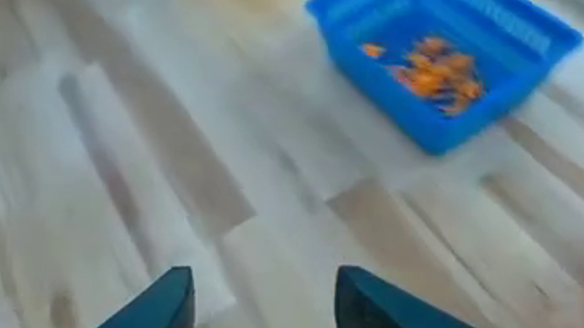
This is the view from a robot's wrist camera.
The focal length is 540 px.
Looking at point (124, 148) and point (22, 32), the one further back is point (22, 32).
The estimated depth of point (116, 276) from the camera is thirty-seven centimetres.
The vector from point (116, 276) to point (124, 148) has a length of eleven centimetres.
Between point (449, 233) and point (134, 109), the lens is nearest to point (449, 233).
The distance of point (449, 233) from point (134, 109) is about twenty-seven centimetres.
